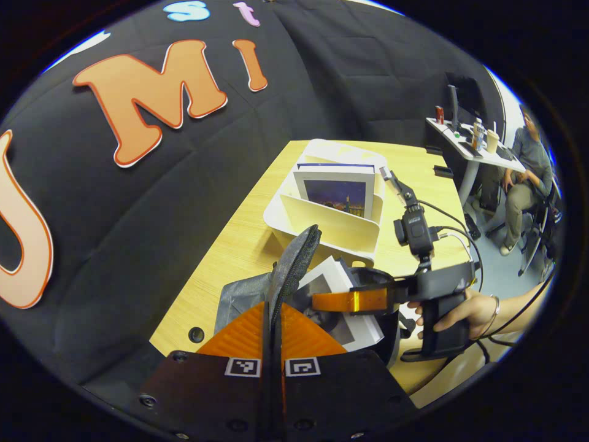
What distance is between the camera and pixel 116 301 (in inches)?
10.85

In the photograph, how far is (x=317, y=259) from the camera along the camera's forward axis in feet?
1.384

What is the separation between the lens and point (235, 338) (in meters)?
0.081

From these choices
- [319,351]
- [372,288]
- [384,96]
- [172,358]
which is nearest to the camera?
[172,358]

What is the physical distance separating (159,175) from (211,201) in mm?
208

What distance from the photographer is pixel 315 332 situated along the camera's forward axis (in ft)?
0.303

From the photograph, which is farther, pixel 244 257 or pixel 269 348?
pixel 244 257

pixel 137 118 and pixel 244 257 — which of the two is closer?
pixel 137 118

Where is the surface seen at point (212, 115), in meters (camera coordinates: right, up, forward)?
(-0.207, 0.326, 0.421)

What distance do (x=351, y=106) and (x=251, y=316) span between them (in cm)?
135.4

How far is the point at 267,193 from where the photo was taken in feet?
2.331

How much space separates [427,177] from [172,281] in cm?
94.6

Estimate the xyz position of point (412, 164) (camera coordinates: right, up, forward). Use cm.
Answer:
(48.4, 25.6, 65.6)

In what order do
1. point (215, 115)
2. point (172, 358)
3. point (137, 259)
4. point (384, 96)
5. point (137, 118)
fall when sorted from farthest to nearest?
1. point (384, 96)
2. point (215, 115)
3. point (137, 259)
4. point (137, 118)
5. point (172, 358)

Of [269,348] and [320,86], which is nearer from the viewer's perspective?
[269,348]

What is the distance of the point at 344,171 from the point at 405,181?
15.94 inches

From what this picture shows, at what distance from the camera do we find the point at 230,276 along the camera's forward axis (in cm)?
51.3

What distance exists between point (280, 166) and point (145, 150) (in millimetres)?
588

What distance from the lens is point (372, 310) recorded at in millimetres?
169

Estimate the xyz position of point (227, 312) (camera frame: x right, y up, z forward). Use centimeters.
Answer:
(-15.4, -24.9, 40.2)

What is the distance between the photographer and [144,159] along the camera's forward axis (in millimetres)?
290

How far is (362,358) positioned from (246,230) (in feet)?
1.921

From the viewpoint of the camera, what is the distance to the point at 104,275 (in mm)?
247
